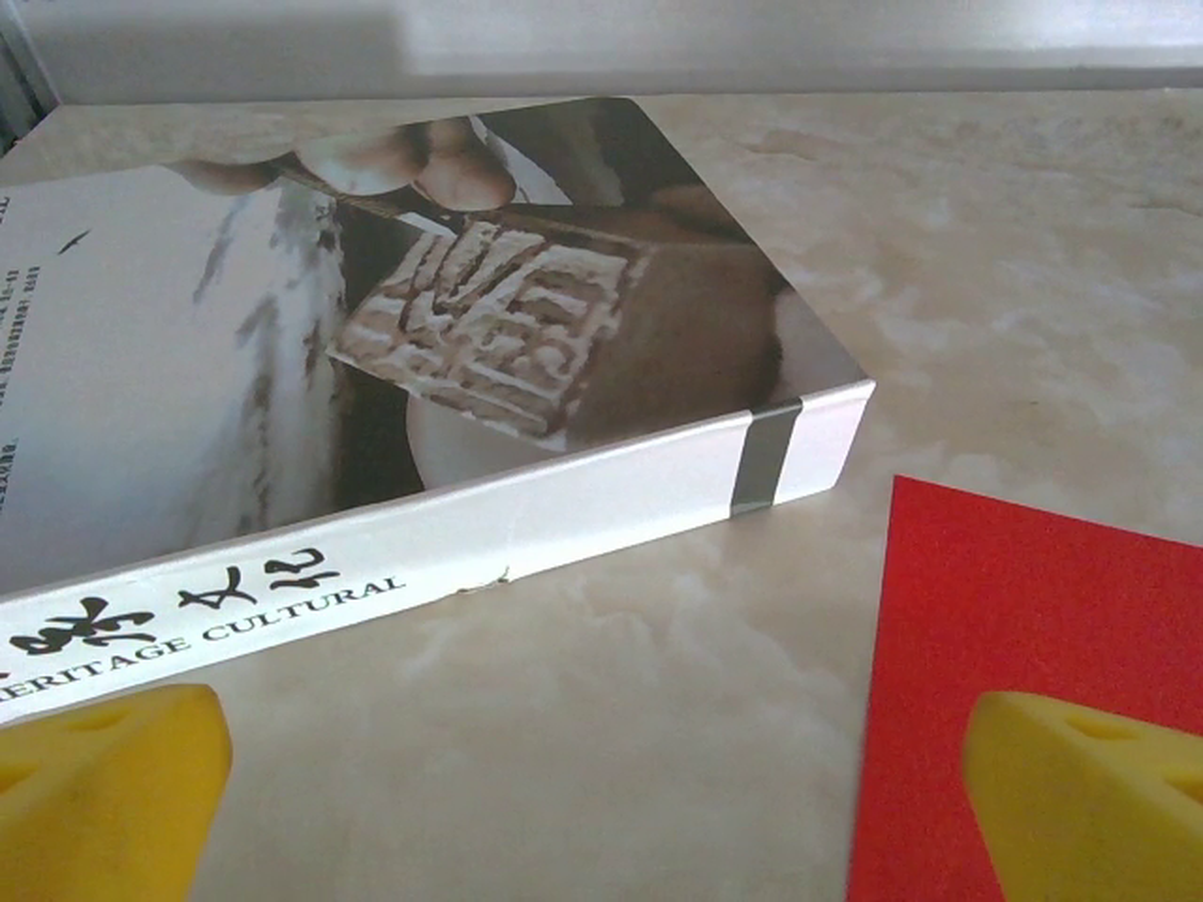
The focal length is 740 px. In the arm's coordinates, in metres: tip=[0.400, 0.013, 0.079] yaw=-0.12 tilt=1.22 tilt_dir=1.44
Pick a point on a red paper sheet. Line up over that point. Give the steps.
Red paper sheet: at (1004, 596)
Where the gripper would land: (588, 874)
Error right in the image ≈ 0.101 m
Error up in the image ≈ 0.061 m
Image right, in the arm's axes = (cos(yaw), sin(yaw)) = (cos(-0.12), sin(-0.12)) = (0.993, -0.120)
Image up, in the arm's axes = (-sin(yaw), cos(yaw)) = (0.120, 0.993)
Move = error right × image right + error up × image up = 0.101 × (0.993, -0.120) + 0.061 × (0.120, 0.993) = (0.108, 0.048) m
Goal = tip + move = (0.400, 0.013) + (0.108, 0.048) = (0.508, 0.061) m
Distance to move = √(0.108² + 0.048²) = 0.118 m
Lined up before the move (within 0.02 m)? 0.118 ≥ 0.02, so no
